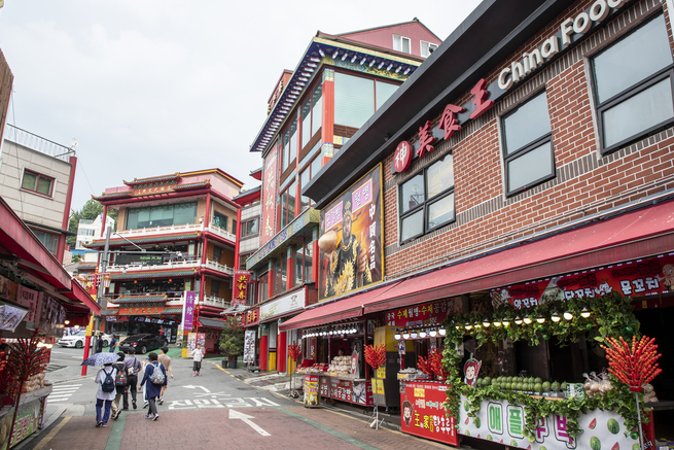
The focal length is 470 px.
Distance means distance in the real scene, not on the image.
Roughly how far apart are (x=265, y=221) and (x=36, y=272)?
23.4 metres

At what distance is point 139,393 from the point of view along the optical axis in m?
18.0

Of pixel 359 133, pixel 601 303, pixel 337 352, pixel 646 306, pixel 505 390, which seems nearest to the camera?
pixel 601 303

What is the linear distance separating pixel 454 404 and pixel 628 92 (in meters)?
5.95

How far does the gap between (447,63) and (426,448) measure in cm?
819

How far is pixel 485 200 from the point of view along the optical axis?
9.64 metres

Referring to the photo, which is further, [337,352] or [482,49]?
[337,352]

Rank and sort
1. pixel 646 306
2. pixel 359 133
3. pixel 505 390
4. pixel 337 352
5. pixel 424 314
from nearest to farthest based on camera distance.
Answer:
pixel 505 390
pixel 646 306
pixel 424 314
pixel 359 133
pixel 337 352

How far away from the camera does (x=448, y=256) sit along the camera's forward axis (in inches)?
415

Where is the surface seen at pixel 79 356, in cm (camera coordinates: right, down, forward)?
(-1819, 931, 3313)

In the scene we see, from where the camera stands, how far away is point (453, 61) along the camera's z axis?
1062 cm

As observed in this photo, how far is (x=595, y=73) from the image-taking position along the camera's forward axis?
24.6ft

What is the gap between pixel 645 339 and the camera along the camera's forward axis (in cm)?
574

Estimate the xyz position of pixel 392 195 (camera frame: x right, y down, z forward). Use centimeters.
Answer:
(163, -88, 1367)

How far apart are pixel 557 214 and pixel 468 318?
2.40 meters

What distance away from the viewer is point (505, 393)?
24.7ft

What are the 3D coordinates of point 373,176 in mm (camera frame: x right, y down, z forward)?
(1152, -1547, 14913)

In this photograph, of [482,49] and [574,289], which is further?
[482,49]

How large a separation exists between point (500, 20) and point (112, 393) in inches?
473

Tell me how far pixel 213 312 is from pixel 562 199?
142 ft

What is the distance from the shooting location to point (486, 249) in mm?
9293

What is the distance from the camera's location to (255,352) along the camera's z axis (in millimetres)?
30559

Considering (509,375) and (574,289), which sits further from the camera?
(509,375)
